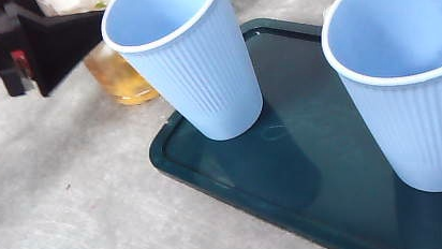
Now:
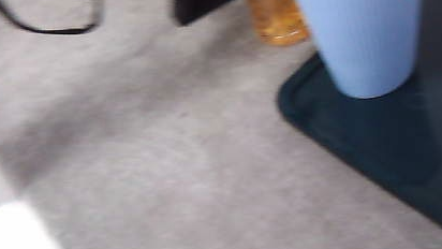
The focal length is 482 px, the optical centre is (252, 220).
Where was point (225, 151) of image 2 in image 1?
[113, 213]
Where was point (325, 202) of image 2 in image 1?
[210, 241]
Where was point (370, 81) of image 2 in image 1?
[227, 123]
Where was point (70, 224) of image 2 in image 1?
out of view
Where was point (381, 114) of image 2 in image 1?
[244, 150]
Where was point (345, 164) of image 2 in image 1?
[222, 202]
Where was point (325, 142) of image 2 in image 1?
[200, 186]
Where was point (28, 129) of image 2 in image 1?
out of view
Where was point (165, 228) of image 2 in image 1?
out of view
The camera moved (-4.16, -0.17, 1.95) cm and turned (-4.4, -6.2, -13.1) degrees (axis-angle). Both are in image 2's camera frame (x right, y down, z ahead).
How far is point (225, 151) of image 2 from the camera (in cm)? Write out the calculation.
In image 1: (113, 213)
Lens distortion: small
With the camera's turn undone = (113, 213) rotated by (4.4, 6.2, 13.1) degrees = (176, 152)
Parallax in x = 176 - 225 = -49 px
Pixels from centre = 176 - 252 = -76 px
Depth = (focal length · move right - pixels from centre · move ahead) / parallax = (482 · (-4.16) - (-76) · 1.95) / (-49) = (-2005.12 - (-148.2)) / (-49) = -1856.92 / (-49) = 37.9 cm
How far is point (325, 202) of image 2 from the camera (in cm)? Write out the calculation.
In image 1: (210, 241)
Lens distortion: small
With the camera's turn undone = (210, 241) rotated by (4.4, 6.2, 13.1) degrees = (262, 200)
Parallax in x = 262 - 325 = -63 px
Pixels from centre = 262 - 252 = 10 px
Depth = (focal length · move right - pixels from centre · move ahead) / parallax = (482 · (-4.16) - 10 · 1.95) / (-63) = (-2005.12 - 19.5) / (-63) = -2024.62 / (-63) = 32.1 cm
